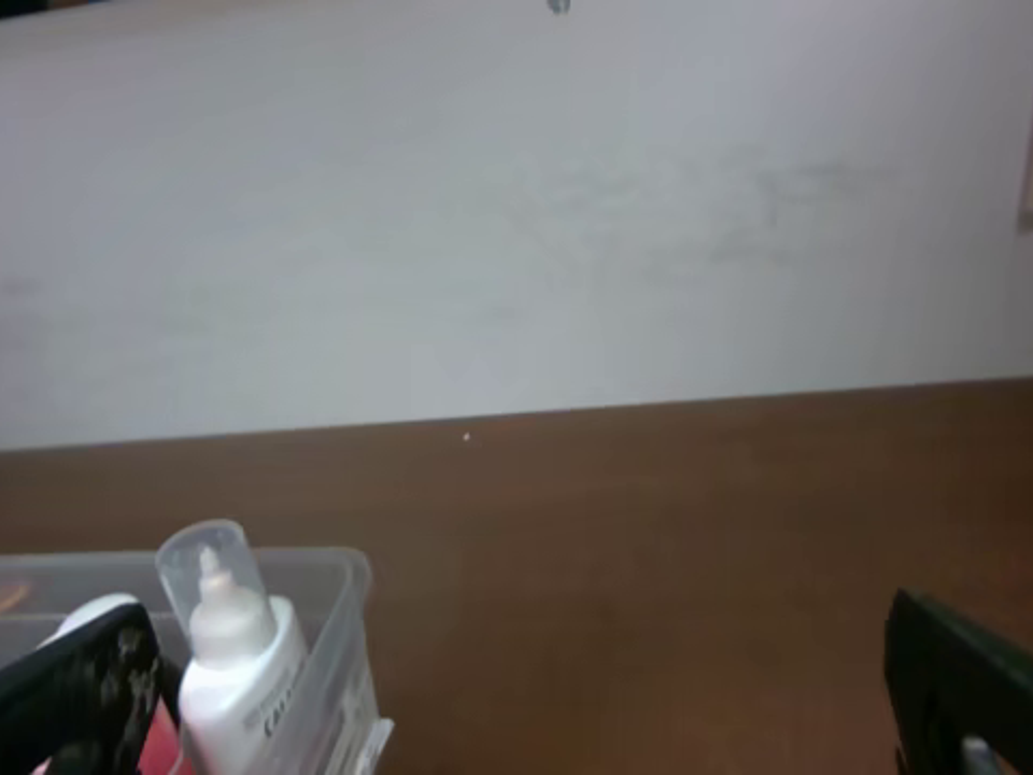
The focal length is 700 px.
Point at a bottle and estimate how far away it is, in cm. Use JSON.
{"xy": [239, 627], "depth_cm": 25.0}
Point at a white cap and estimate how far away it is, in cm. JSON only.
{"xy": [207, 567], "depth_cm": 24.6}
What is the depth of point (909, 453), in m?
0.509
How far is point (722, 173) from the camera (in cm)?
57.5
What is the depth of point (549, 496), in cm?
52.4
